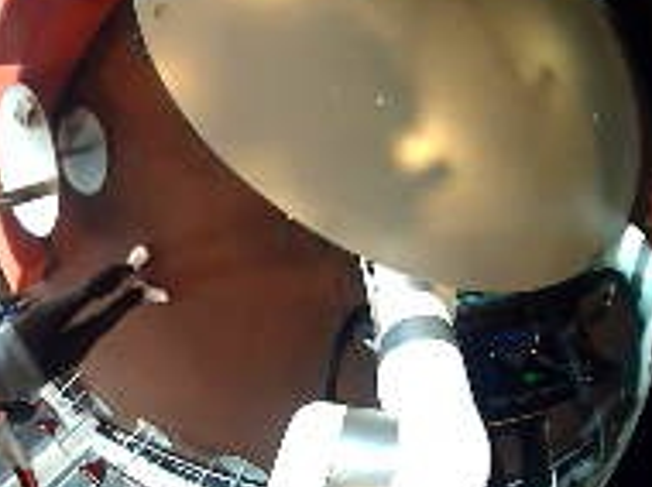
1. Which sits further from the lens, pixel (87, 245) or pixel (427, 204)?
Pixel (87, 245)
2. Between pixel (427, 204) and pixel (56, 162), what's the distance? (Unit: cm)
132.0 centimetres
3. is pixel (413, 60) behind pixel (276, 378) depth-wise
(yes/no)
No
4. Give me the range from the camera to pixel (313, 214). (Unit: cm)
31.3 centimetres
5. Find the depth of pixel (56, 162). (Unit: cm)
65.6 centimetres
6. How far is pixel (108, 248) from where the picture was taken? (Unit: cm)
134.7 centimetres
